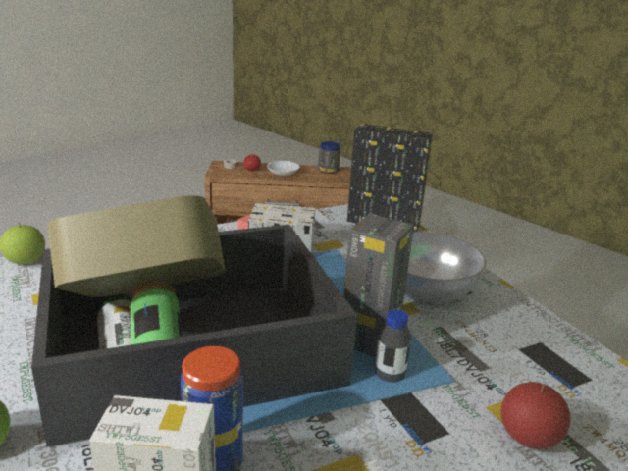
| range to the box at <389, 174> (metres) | 1.291 |
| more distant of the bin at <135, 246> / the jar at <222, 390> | bin |
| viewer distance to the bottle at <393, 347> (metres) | 0.833 |
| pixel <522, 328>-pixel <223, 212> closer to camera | pixel <522, 328> |
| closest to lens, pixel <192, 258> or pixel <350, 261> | pixel <192, 258> |
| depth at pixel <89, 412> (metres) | 0.718 |
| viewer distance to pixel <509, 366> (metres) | 0.912 |
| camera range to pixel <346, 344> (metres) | 0.813 |
